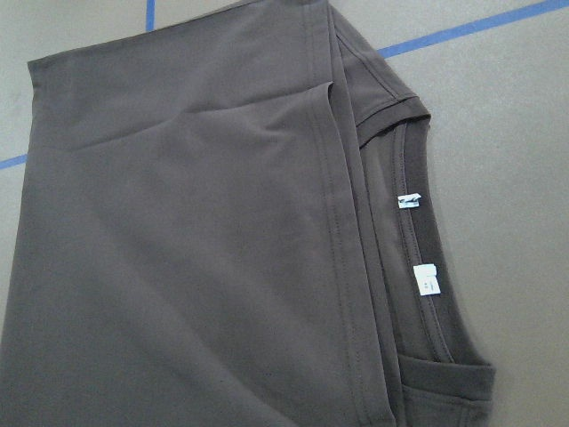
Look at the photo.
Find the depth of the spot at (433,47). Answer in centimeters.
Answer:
31.4 cm from the camera.
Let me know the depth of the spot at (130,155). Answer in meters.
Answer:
About 0.374 m.
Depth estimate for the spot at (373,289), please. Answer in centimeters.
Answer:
About 26.6 cm.
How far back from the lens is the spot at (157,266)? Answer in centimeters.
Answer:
Around 32.3 cm.
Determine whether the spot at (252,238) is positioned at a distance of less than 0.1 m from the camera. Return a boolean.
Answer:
False
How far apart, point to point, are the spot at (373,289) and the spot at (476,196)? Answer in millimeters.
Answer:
Somewhere around 90 mm.
